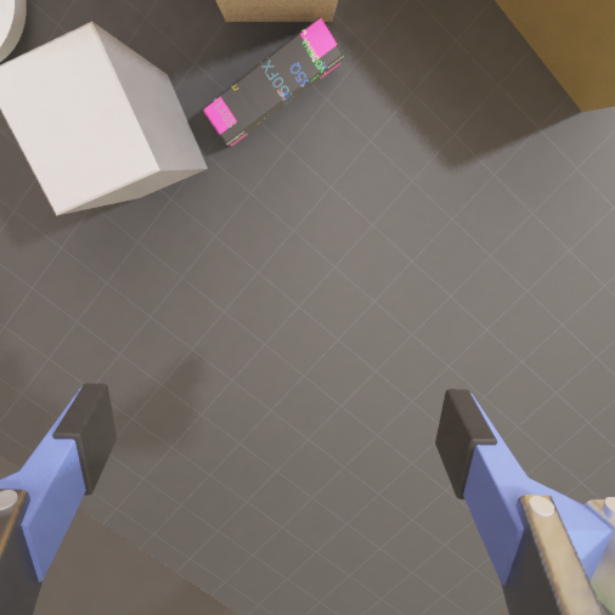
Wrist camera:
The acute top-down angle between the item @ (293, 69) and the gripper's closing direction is 36°.
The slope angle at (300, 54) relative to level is 0°.
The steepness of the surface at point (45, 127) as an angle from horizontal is 0°.
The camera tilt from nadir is 16°.
